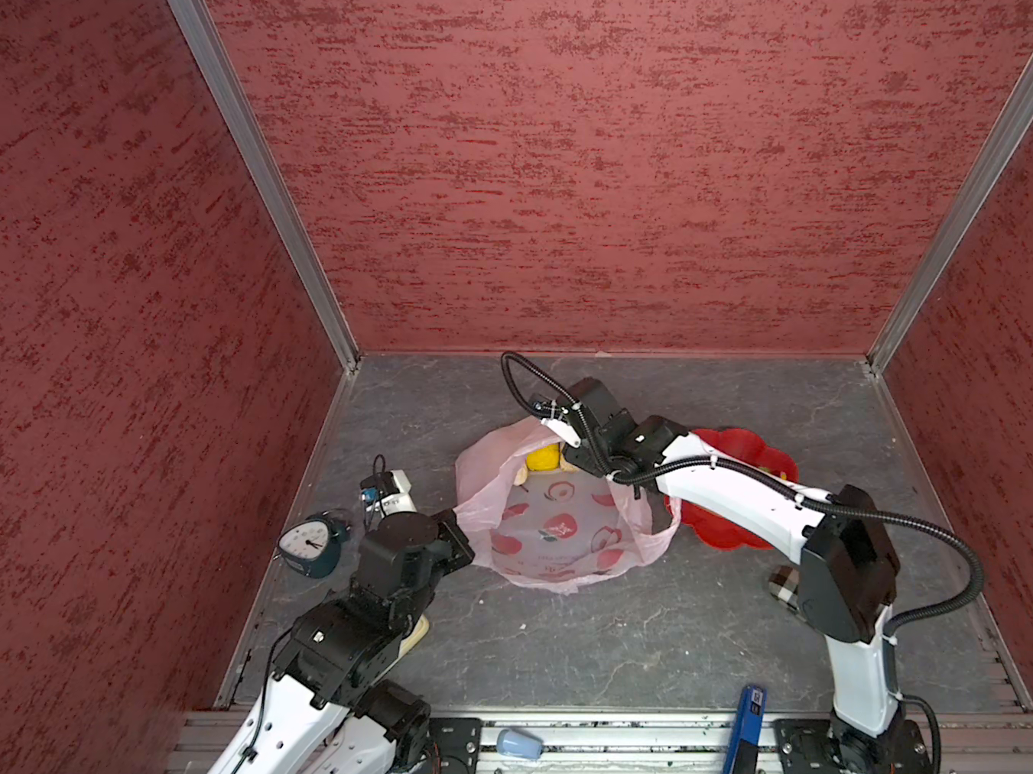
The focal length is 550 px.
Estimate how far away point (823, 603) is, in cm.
52.4
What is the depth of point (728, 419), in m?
1.143
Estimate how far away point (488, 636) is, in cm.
85.5
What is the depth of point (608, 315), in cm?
118.4
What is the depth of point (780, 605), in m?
0.875
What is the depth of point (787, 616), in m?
0.875
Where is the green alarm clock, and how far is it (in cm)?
(306, 543), 89.7 cm
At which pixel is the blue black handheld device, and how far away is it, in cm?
(754, 698), 76.7 cm
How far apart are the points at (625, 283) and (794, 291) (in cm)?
34.7
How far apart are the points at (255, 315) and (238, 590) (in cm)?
45.2
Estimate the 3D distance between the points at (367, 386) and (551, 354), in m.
0.404
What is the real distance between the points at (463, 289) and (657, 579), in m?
0.677
